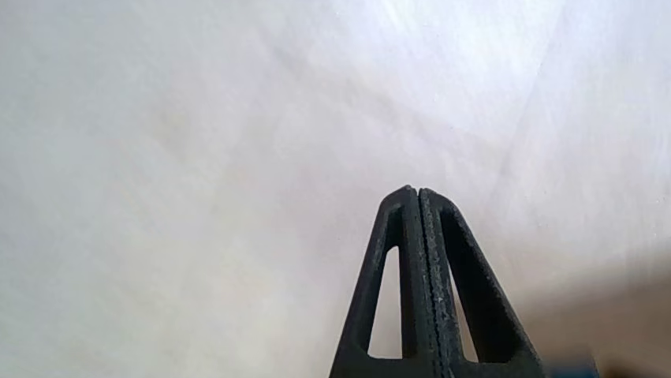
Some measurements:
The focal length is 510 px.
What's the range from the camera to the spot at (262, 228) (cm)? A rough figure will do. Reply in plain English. The spot at (262, 228) appears at a camera distance of 40 cm.
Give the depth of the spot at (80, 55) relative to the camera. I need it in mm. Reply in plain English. Relative to the camera, the spot at (80, 55) sits at a depth of 402 mm.
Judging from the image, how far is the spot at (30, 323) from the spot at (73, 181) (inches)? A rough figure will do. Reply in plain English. Between the spot at (30, 323) and the spot at (73, 181), the distance is 4 in.
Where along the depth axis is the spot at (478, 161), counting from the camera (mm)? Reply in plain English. In this image, the depth of the spot at (478, 161) is roughly 432 mm.
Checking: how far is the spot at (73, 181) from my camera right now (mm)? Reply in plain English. The z-distance from the camera to the spot at (73, 181) is 395 mm.
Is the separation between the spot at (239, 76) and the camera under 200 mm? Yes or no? no
